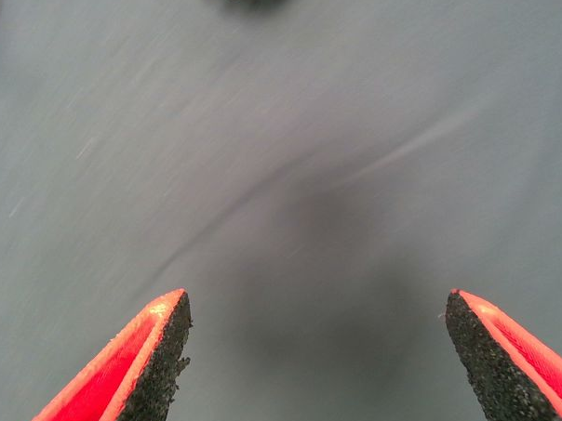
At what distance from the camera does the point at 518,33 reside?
0.15 meters

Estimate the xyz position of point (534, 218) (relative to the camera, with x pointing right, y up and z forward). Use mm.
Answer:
(124, -4, 171)

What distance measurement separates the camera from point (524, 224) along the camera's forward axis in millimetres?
171

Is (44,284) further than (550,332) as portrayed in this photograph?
No

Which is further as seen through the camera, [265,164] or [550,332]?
[550,332]

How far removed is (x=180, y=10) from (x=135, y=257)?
104 mm

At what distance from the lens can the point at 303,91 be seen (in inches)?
5.94

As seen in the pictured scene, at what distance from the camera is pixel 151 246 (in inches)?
6.27

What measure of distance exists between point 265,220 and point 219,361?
7.4 cm

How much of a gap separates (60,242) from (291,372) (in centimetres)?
12.4

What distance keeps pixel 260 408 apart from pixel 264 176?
119 millimetres

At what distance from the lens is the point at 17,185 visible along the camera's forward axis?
0.491ft

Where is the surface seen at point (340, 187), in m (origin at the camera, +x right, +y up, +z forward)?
(0.026, 0.010, 0.161)

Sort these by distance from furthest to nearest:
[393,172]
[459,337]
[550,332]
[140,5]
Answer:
[550,332]
[393,172]
[140,5]
[459,337]

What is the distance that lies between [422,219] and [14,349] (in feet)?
0.65

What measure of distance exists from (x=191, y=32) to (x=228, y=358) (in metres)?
0.15

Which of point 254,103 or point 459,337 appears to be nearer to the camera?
point 459,337

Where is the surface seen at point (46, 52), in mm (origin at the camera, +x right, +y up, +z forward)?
(-91, 61, 140)

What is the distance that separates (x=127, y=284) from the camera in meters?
0.16

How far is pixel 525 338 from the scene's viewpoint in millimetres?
74

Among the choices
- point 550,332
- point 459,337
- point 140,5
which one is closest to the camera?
point 459,337

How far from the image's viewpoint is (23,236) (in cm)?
15.4

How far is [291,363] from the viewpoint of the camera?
177mm
